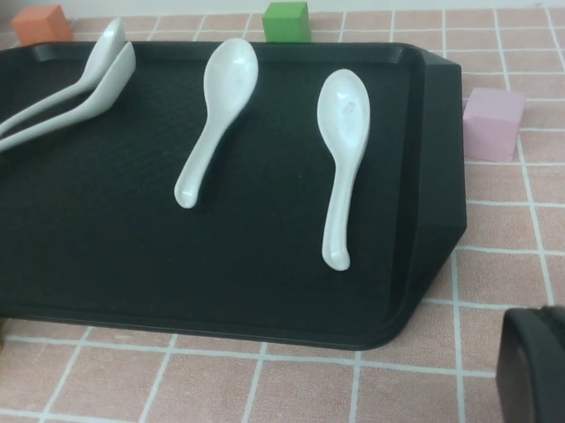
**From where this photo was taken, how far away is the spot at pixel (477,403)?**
9.1 inches

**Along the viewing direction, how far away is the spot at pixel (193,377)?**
10.4 inches

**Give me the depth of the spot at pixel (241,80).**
16.5 inches

